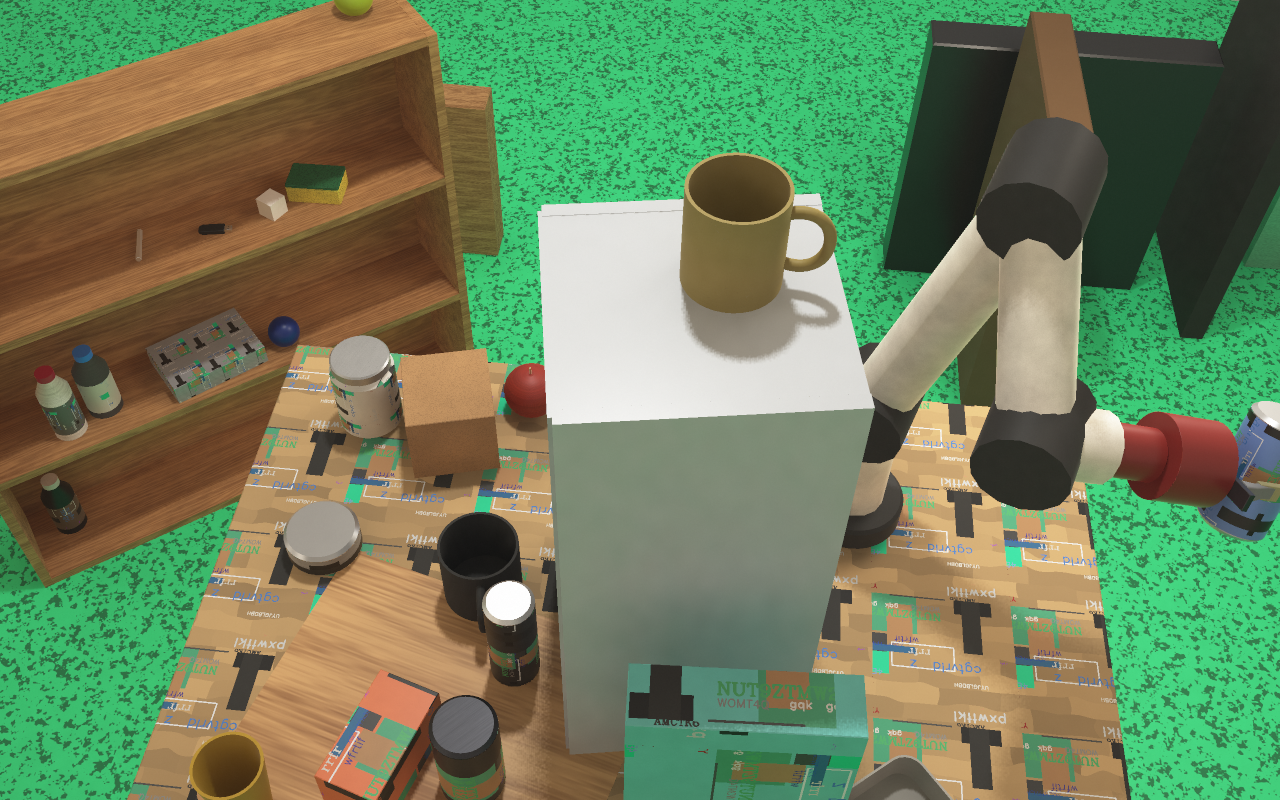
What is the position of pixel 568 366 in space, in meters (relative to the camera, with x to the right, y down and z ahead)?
(-0.053, -0.025, 0.975)

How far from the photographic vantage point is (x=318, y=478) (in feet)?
5.150

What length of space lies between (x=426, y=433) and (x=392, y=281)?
41.58 inches

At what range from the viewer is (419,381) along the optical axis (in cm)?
154.1

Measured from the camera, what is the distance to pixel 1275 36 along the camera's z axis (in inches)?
98.15

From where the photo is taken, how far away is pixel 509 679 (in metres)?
1.378

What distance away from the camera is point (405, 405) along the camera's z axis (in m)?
1.517

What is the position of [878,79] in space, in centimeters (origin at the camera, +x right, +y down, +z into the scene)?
(63.2, -85.0, 346.0)

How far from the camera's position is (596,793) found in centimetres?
131.9

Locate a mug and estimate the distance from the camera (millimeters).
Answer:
[742, 250], 963 millimeters

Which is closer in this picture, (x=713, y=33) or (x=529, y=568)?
(x=529, y=568)

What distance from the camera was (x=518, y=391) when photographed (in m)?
1.594

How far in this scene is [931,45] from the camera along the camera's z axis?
2.546 metres

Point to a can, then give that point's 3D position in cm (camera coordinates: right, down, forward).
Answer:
(1252, 469), at (56.6, 6.4, 120.7)

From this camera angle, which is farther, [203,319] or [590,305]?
[203,319]

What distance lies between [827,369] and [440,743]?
0.533m

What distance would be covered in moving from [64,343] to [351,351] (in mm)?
974

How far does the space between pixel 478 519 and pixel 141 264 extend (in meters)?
0.991

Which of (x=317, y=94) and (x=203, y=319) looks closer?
(x=317, y=94)
